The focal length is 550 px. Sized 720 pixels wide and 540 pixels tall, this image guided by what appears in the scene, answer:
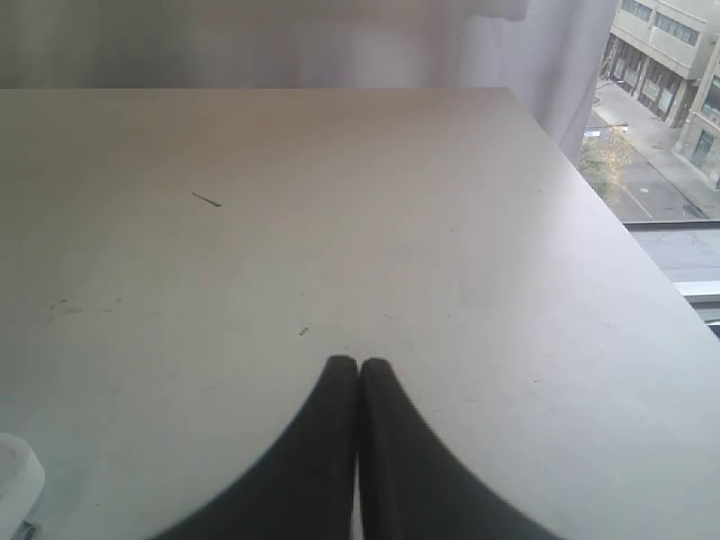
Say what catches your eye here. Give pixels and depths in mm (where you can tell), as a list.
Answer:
- table [450, 225]: 438 mm
- window [664, 135]

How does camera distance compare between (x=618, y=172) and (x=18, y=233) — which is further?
(x=618, y=172)

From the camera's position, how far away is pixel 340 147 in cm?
54.6

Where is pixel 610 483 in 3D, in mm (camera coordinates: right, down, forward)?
(119, 112, 265)

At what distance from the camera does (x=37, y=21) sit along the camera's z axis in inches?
24.74

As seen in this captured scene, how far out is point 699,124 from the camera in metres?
1.916

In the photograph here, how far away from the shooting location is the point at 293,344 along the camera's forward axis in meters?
0.336

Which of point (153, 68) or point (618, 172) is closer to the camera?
point (153, 68)

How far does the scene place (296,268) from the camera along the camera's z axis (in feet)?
1.297

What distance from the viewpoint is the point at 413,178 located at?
0.500 m

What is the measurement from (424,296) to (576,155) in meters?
0.503

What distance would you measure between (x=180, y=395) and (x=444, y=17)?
1.790 ft

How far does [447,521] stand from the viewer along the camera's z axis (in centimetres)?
6.3

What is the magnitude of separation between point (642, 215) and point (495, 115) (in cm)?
146.8

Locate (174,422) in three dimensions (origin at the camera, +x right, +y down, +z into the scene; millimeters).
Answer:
(-96, 92, 292)

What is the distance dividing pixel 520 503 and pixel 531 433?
0.040 m

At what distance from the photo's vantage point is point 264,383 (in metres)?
0.312

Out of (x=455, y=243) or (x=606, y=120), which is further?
(x=606, y=120)
